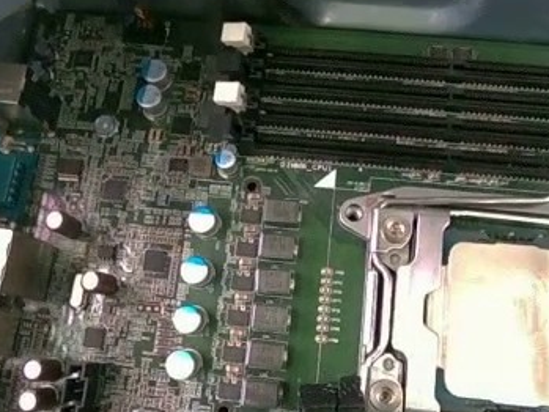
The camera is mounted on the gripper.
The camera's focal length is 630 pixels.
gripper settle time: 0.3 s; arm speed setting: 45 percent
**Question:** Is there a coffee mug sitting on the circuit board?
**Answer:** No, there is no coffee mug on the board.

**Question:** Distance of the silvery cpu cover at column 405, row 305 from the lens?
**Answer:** approx. 17.8 cm

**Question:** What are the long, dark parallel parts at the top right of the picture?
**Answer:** Memory module slots

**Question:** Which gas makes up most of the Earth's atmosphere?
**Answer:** Nitrogen makes up most of the Earth's atmosphere.

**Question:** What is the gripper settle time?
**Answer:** The gripper settle time is 0.3 s.

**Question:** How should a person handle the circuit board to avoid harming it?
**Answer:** Ground yourself and hold it by the edges

